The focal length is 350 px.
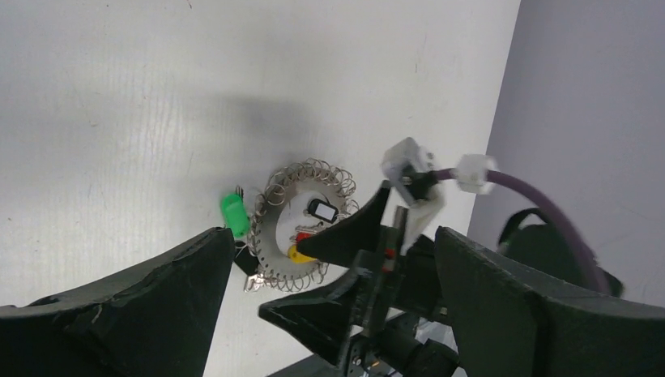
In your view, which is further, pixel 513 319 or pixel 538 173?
pixel 538 173

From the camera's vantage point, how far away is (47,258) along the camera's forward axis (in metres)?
0.262

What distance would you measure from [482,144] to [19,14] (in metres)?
0.669

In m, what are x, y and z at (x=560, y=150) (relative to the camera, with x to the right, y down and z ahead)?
(0.430, -0.072, 0.653)

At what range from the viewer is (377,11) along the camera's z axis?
42.4cm

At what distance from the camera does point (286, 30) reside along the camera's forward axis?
351 mm

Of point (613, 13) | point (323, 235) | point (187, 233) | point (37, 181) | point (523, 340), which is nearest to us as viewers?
point (523, 340)

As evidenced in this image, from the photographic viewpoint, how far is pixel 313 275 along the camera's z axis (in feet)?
1.497

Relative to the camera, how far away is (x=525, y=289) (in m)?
0.080

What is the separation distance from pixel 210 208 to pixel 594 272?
305 mm

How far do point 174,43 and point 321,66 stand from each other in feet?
0.507

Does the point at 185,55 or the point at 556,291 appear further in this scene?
the point at 185,55

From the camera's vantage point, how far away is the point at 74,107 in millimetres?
254

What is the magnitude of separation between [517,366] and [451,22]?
1.798ft

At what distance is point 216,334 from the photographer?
0.378 metres

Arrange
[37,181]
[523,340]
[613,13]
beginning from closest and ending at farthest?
[523,340]
[37,181]
[613,13]

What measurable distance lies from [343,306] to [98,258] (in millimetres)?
203

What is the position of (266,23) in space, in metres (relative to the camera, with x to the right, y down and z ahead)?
(-0.064, -0.157, 0.336)

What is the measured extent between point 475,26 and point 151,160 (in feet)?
1.748

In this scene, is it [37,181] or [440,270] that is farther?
[37,181]

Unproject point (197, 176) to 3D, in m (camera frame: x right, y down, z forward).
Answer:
(-0.125, -0.011, 0.325)

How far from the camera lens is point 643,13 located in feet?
1.807

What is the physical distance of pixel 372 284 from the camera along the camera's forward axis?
0.235 meters
